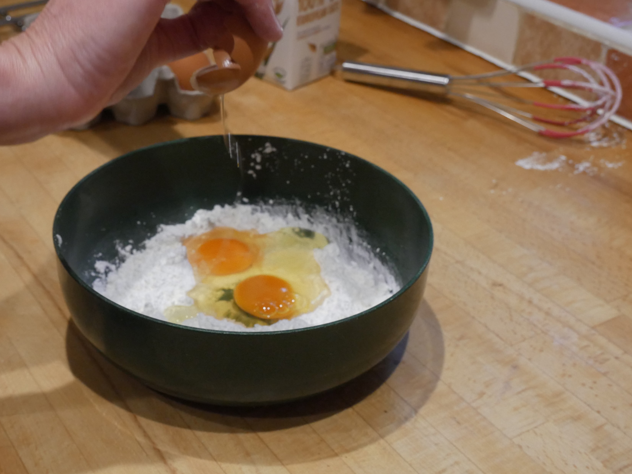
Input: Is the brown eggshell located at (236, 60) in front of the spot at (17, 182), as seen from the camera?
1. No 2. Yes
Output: 2
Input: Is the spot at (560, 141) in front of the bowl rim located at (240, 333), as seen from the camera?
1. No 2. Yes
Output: 1
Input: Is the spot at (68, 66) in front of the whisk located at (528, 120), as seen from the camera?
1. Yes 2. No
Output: 1
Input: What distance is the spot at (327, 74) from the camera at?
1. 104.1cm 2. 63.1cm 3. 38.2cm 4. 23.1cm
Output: 1
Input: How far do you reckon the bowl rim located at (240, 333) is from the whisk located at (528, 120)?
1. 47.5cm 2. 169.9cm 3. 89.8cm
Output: 1
